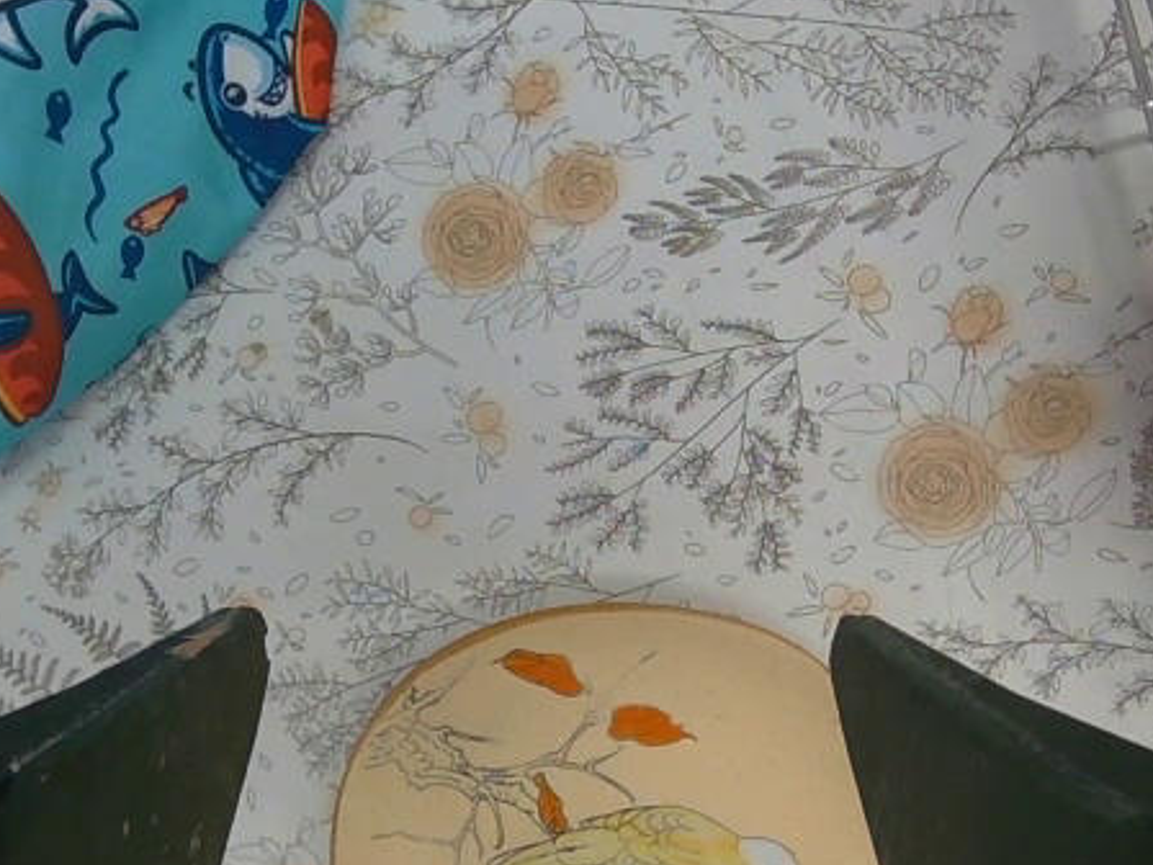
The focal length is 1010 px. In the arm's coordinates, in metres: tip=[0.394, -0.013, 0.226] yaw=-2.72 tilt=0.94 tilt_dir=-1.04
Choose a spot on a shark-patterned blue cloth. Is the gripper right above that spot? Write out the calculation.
Shark-patterned blue cloth: at (37, 99)
Going straight down, the gripper lands at: (639, 595)
Gap right in the picture: about -0.192 m
Gap up in the picture: about 0.162 m
Picture right, in the arm's axes = (cos(yaw), sin(yaw)) = (cos(-2.72), sin(-2.72)) = (-0.912, -0.409)
Picture up, in the arm's axes = (-sin(yaw), cos(yaw)) = (0.409, -0.912)
Move = gap right * picture right + gap up * picture up = -0.192 * (-0.912, -0.409) + 0.162 * (0.409, -0.912) = (0.241, -0.069) m
Target = tip + move = (0.394, -0.013) + (0.241, -0.069) = (0.635, -0.082) m
Distance to move = sqrt(0.241^2 + (-0.069)^2) = 0.251 m
Lined up (within 0.02 m)? 0.251 >= 0.02, so no
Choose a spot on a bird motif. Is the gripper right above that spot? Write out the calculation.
Bird motif: at (665, 858)
Going straight down, the gripper lands at: (639, 595)
Gap right in the picture: about 0.010 m
Gap up in the picture: about -0.089 m
Picture right, in the arm's axes = (cos(yaw), sin(yaw)) = (cos(-2.72), sin(-2.72)) = (-0.912, -0.409)
Picture up, in the arm's axes = (-sin(yaw), cos(yaw)) = (0.409, -0.912)
Move = gap right * picture right + gap up * picture up = 0.010 * (-0.912, -0.409) + (-0.089) * (0.409, -0.912) = (-0.046, 0.077) m
Target = tip + move = (0.394, -0.013) + (-0.046, 0.077) = (0.348, 0.064) m
Distance to move = sqrt((-0.046)^2 + 0.077^2) = 0.090 m
Lined up (within 0.02 m)? 0.090 >= 0.02, so no
